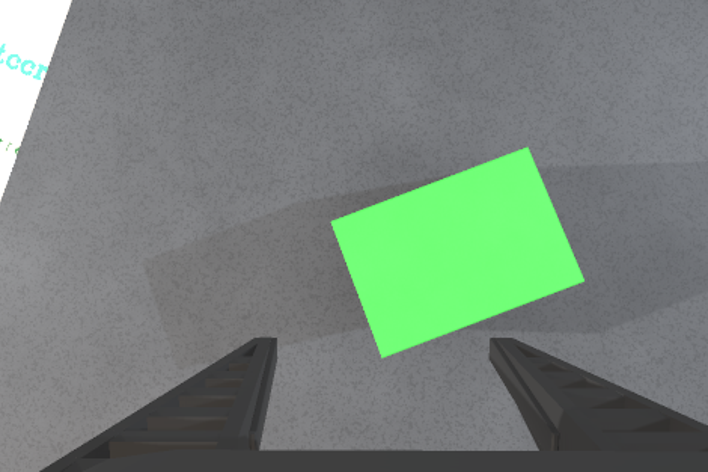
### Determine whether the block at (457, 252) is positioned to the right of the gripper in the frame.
Yes.

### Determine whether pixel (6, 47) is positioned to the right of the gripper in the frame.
No.

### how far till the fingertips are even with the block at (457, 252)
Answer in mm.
102 mm.

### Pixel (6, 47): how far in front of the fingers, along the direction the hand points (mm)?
It's 205 mm.

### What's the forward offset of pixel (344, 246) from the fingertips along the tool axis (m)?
0.10 m or so.

